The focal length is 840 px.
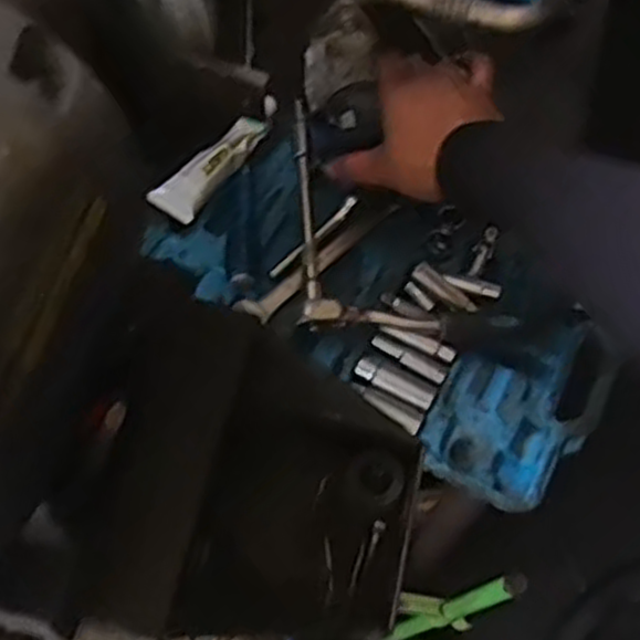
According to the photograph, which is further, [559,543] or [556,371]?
[559,543]

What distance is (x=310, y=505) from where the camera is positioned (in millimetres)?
444

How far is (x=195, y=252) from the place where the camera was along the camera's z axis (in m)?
0.68

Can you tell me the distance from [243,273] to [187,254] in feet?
0.18

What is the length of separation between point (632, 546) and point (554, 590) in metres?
0.14

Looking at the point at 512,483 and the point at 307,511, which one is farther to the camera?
the point at 512,483

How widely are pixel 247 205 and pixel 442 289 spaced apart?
0.18 metres

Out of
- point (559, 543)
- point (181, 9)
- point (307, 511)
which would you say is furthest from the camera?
point (559, 543)

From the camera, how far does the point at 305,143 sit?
0.71 m

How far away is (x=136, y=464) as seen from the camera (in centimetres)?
36.0

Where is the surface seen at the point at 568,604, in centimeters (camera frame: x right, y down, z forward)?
(39.3, 44.9, 131.2)

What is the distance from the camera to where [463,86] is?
0.63m

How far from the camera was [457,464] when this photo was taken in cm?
62.5

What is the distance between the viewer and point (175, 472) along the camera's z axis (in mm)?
369

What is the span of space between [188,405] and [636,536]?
3.601ft

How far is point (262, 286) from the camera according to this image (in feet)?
2.19

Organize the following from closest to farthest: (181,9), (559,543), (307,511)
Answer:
(181,9) < (307,511) < (559,543)

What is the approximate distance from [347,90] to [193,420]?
413 millimetres

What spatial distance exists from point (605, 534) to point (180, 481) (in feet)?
3.57

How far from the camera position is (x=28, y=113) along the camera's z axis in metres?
0.23

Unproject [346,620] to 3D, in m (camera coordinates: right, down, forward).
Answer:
(0.013, 0.149, 0.415)

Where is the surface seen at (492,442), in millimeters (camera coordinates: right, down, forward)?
(132, 94, 637)

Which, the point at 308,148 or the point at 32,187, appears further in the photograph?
the point at 308,148
